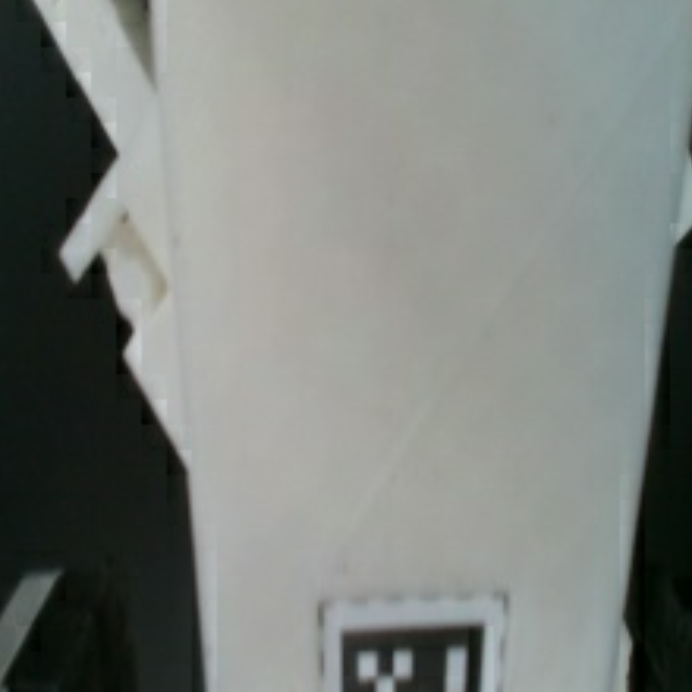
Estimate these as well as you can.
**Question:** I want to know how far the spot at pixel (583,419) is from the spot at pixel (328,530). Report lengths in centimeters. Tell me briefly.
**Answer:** About 3.3 cm apart.

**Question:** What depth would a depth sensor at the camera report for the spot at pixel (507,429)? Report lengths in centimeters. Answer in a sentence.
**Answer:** I'd estimate 6.3 cm.

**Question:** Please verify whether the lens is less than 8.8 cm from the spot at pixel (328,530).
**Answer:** yes

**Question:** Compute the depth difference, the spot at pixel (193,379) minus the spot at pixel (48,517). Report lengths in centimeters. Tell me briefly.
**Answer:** Roughly -19.5 cm.

